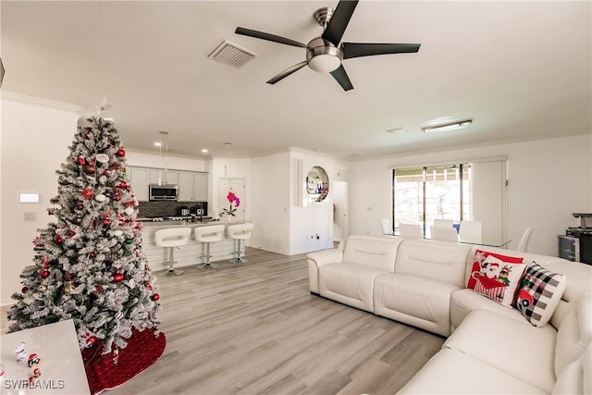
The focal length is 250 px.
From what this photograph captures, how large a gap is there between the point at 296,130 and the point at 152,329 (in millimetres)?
3788

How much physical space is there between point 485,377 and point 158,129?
536 centimetres

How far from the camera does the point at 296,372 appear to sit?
2.04m

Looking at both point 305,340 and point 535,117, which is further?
point 535,117

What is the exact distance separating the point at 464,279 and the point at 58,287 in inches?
150

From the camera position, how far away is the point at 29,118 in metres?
3.30

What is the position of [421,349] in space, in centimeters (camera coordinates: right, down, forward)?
(117, 142, 236)

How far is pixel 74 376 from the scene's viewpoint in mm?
1615

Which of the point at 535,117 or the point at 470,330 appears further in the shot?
the point at 535,117

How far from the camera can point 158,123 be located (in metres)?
4.34

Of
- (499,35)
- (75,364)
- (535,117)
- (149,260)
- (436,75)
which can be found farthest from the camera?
(149,260)

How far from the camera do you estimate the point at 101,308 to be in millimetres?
2098

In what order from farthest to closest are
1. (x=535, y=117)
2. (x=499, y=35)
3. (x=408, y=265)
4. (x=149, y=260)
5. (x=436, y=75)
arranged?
(x=149, y=260) → (x=535, y=117) → (x=408, y=265) → (x=436, y=75) → (x=499, y=35)

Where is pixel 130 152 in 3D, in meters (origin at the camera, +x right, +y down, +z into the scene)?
(-4.36, -1.20, 6.67)

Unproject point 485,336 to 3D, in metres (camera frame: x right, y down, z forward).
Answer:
(1.26, 0.92, 1.68)

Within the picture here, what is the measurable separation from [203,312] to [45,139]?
3.16 meters

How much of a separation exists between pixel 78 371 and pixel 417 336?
2.84 m

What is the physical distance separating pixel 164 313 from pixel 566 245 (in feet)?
22.1

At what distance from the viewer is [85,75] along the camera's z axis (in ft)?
8.77

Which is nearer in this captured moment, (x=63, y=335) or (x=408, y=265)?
(x=63, y=335)

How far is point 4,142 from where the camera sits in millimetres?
3172

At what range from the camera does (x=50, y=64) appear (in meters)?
2.47

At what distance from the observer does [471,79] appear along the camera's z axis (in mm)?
2760
